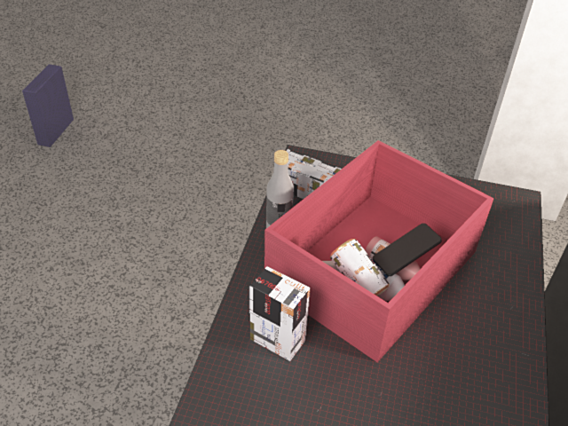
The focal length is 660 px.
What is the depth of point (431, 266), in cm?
127.6
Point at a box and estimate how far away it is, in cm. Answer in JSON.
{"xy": [279, 312], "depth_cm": 121.6}
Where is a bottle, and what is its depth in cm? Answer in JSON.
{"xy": [279, 189], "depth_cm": 143.5}
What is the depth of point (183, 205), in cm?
271.8
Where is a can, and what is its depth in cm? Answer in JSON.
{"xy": [358, 267], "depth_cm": 130.9}
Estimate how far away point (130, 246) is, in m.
2.54
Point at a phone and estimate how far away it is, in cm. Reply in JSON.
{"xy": [406, 249], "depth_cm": 139.9}
